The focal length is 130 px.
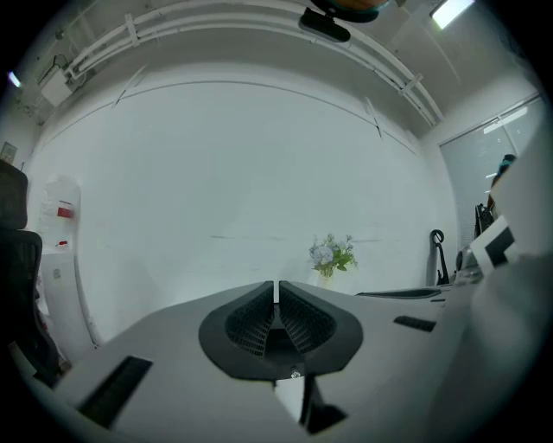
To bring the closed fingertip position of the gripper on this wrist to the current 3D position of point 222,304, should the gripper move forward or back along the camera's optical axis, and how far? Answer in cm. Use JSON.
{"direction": "back", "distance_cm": 4.3}

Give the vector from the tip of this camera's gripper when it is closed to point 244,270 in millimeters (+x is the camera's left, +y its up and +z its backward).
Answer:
(145, -166, -429)

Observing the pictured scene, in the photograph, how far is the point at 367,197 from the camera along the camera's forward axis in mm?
755

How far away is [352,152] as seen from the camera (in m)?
0.782

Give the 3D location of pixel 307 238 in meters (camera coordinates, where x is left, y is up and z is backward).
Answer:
(-0.149, -0.089, -0.621)

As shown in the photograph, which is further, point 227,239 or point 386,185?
point 386,185

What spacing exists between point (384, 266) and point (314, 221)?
2.107 ft

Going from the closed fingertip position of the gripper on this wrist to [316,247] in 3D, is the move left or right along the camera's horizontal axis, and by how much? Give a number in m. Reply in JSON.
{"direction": "right", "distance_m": 0.134}

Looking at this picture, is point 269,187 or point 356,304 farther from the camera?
point 269,187

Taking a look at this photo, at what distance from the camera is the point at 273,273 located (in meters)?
0.564

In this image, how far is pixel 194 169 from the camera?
0.544 meters

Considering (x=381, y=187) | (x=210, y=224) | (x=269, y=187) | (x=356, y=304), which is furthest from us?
(x=381, y=187)

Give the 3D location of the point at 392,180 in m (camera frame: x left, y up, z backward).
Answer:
(-0.984, 0.336, -0.866)

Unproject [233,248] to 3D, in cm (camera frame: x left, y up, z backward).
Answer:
(18.4, -12.4, -54.1)

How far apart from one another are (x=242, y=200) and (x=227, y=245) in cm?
21.0

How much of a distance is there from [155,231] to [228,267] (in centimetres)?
38.4

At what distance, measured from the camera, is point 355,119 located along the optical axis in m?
0.874

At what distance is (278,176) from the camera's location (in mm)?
631

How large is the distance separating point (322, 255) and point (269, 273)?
10.83 inches

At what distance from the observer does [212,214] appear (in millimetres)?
538

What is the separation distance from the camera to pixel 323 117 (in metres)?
0.777

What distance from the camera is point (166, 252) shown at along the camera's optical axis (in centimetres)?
47.0

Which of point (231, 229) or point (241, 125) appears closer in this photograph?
point (231, 229)

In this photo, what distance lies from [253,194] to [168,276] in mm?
547

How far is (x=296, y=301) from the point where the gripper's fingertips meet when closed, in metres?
0.028

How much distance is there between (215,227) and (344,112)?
4.314 feet

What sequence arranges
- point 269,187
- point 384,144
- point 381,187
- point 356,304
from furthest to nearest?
point 384,144 → point 381,187 → point 269,187 → point 356,304
